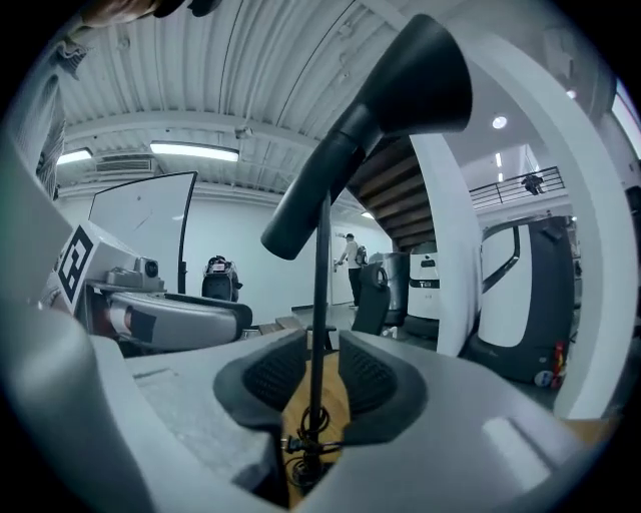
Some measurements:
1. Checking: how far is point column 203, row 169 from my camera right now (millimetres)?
2114 millimetres.
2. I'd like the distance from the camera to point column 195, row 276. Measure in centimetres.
230.6 centimetres.
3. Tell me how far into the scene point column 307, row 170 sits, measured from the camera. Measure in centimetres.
12.2 centimetres.
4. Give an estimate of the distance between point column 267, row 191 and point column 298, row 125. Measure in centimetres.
182.9 centimetres.
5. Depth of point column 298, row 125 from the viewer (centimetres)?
156.9 centimetres.
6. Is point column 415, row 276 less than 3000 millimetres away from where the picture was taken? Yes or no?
Yes.
